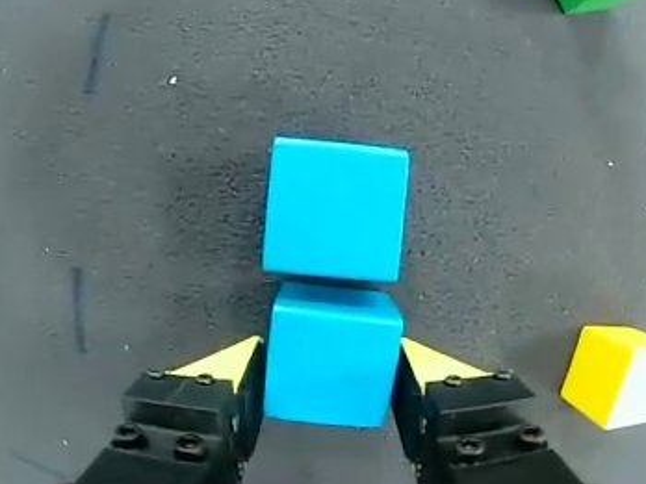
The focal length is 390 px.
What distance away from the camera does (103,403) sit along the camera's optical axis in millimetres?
119

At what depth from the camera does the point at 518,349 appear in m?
0.12

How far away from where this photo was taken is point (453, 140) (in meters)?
0.11

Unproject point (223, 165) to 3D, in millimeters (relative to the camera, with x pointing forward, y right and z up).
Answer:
(111, -29, 22)

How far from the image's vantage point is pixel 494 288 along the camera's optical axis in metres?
0.12

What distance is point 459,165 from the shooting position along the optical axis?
0.11 m

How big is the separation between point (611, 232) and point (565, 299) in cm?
3.2

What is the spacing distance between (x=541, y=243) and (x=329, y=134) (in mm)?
78

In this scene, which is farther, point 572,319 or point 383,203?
point 572,319

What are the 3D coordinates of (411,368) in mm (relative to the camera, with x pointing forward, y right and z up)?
(92, 22, -32)

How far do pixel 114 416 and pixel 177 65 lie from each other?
0.12 m

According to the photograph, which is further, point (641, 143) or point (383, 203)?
point (641, 143)

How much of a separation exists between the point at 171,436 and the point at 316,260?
5.0 cm

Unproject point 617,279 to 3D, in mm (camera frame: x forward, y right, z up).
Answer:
(118, 112, -18)

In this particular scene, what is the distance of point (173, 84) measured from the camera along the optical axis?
0.11 metres

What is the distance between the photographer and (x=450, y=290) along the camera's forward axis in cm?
11.6

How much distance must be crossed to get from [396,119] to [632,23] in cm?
12.4

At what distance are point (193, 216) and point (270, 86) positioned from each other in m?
0.04

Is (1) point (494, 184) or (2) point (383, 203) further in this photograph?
(1) point (494, 184)

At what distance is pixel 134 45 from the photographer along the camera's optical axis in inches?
4.18

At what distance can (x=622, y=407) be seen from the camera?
9.2 cm
